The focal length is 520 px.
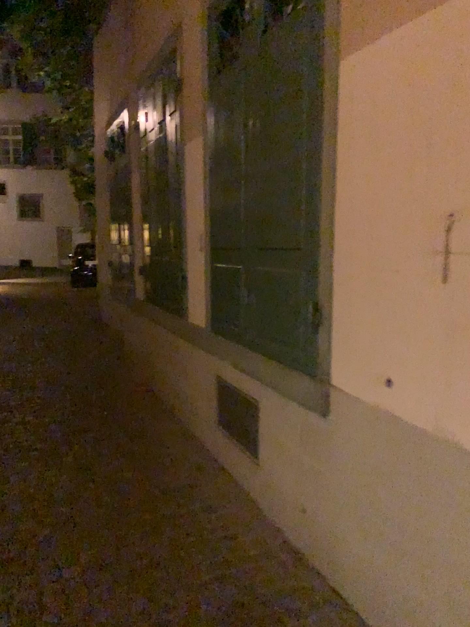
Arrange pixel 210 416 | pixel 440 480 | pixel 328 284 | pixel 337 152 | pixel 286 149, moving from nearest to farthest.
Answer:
pixel 440 480 → pixel 337 152 → pixel 328 284 → pixel 286 149 → pixel 210 416

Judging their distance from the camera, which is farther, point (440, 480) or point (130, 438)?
point (130, 438)

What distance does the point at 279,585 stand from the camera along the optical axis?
2260mm

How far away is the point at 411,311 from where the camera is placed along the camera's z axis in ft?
5.74

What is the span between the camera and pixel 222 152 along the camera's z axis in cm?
329

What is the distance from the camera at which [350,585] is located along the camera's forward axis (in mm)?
2178

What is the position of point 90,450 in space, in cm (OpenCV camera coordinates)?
(-102, 102, 373)

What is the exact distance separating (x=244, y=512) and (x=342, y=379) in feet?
3.71

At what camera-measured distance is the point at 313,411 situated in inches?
93.0

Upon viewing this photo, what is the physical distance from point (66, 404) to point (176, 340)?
119 cm

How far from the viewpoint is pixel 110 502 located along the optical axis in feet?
9.86

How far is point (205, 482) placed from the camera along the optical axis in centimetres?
320

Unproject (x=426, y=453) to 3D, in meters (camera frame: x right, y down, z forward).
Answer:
(0.63, 0.48, 1.72)

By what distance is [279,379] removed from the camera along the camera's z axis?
261 cm

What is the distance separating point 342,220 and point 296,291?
0.50 m

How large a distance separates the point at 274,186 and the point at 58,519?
2112mm

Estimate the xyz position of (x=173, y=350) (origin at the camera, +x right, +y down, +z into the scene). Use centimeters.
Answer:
(-53, 38, 462)

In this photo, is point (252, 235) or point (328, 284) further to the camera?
point (252, 235)

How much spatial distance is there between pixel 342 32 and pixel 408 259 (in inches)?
39.6

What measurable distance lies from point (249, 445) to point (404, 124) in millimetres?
2056

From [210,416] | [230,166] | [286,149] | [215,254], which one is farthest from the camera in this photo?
[210,416]

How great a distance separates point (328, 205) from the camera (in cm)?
226
